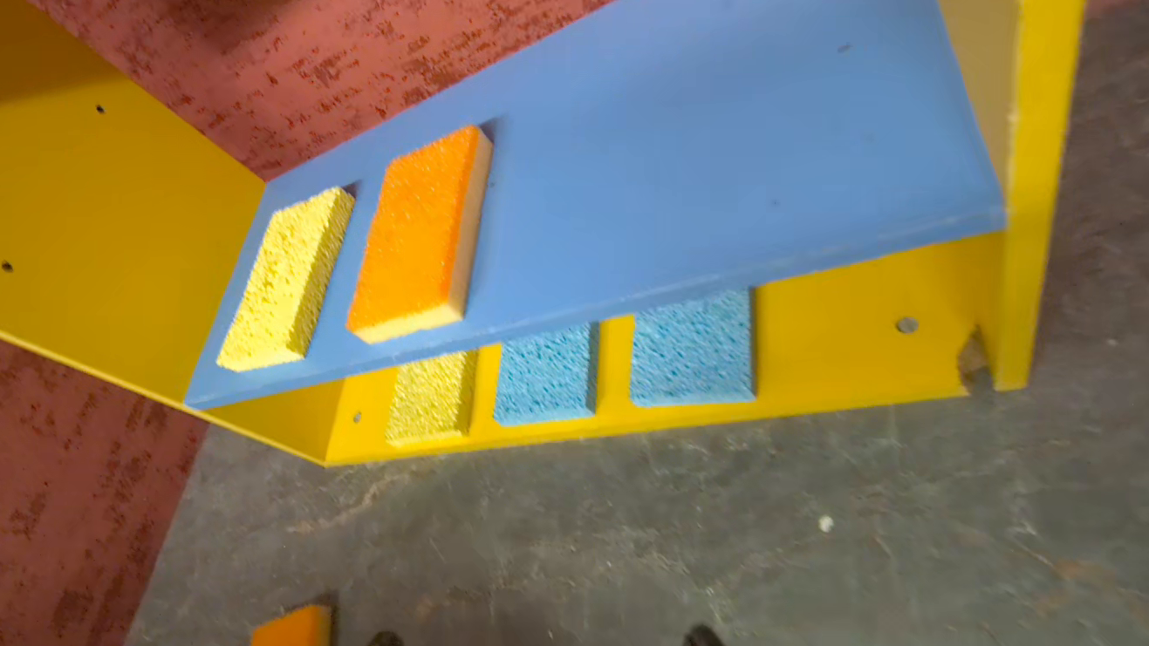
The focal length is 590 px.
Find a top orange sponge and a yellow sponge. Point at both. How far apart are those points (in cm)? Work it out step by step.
Top orange sponge: at (423, 234), depth ≈ 31.9 cm
Yellow sponge: at (272, 329), depth ≈ 37.8 cm
Offset in the image plane ≈ 11.8 cm
Depth offset = 37.8 - 31.9 = 5.9 cm
Distance = √(offset in the image plane² + depth offset²) = √(11.8² + 5.9²) = 13.2 cm
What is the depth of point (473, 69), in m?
0.485
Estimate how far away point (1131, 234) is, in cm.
28.5
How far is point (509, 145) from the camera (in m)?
0.348
